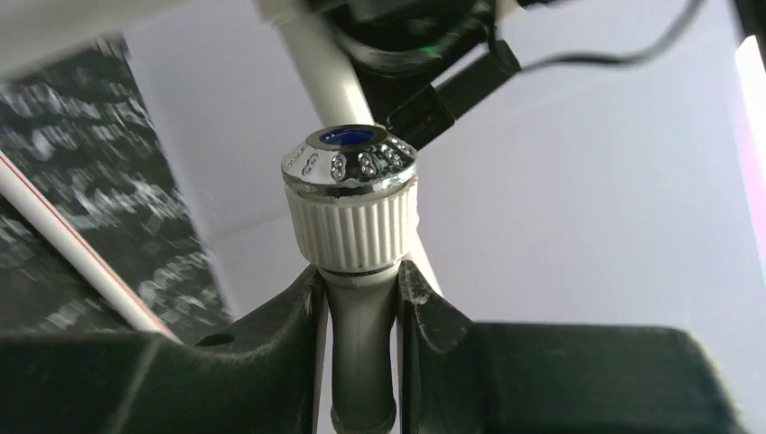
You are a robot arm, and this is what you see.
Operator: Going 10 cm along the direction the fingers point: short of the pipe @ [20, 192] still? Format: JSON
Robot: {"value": true}
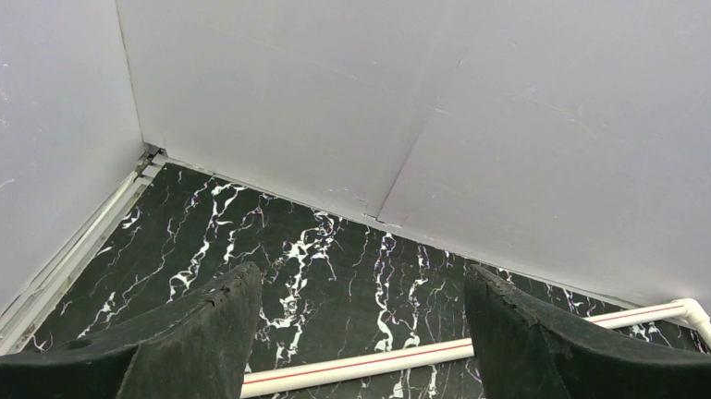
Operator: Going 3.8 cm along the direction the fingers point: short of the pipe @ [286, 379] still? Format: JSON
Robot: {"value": true}
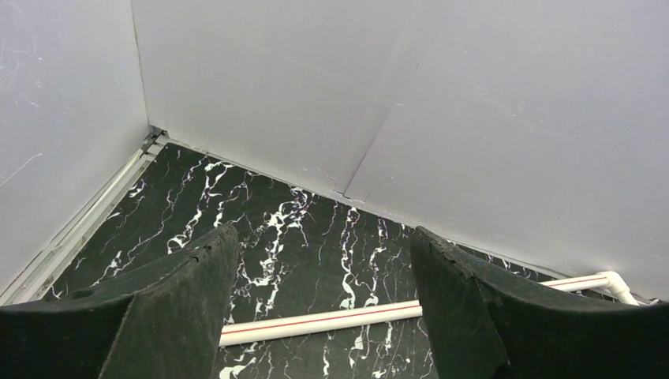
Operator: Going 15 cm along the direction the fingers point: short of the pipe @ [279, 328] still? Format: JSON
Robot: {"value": false}
